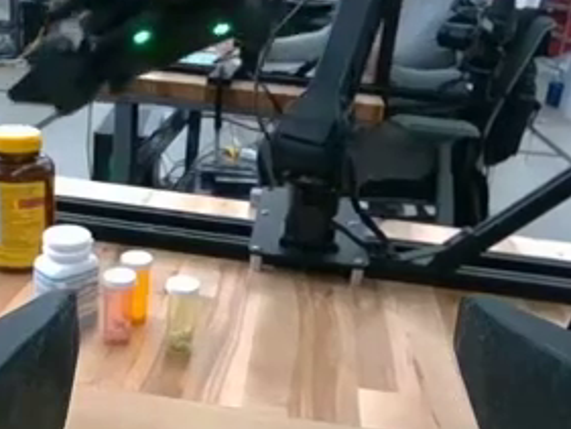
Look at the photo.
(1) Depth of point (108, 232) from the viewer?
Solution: 73.3 centimeters from the camera.
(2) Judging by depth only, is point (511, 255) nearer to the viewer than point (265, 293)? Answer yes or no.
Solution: no
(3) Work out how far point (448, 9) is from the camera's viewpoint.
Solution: It's 158.8 centimeters away.
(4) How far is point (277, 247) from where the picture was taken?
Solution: Somewhere near 71.8 centimeters.
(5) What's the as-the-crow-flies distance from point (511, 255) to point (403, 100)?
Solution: Estimated: 87.6 centimeters.
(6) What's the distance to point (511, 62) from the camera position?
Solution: The camera is 156.2 centimeters from point (511, 62).
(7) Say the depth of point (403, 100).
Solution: Roughly 159.1 centimeters.
